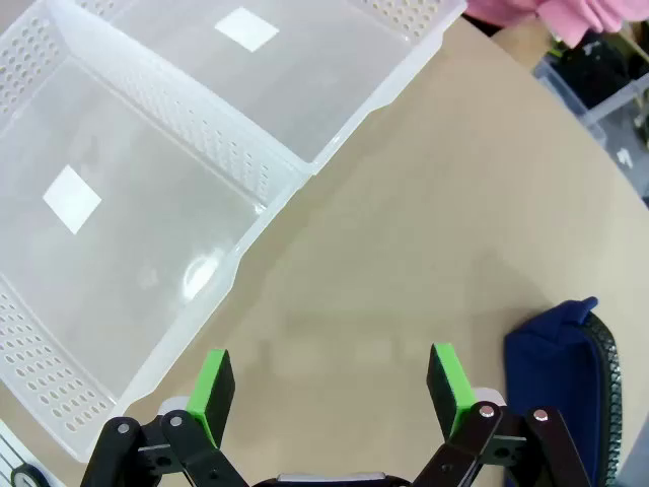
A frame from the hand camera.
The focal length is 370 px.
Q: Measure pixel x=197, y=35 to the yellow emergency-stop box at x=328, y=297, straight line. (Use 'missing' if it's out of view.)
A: missing
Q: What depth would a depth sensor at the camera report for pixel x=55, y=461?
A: approx. 20.8 cm
